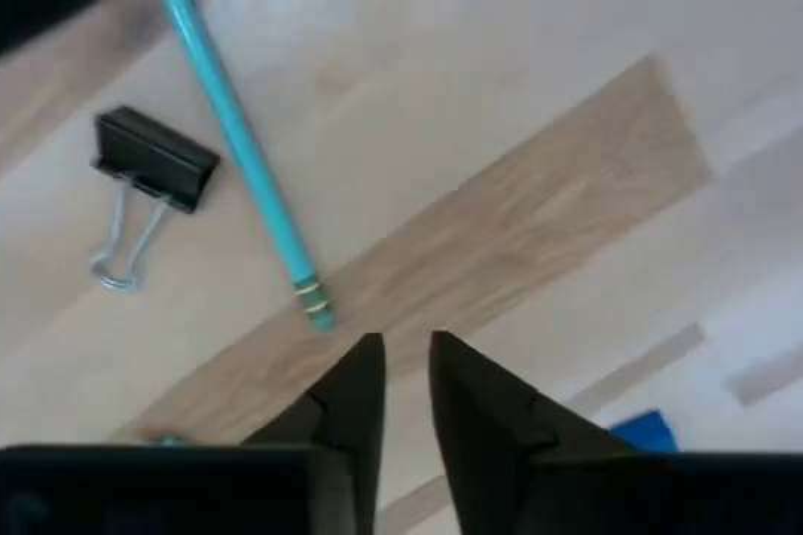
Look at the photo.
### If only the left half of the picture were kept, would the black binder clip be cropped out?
no

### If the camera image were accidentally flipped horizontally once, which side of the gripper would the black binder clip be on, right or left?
right

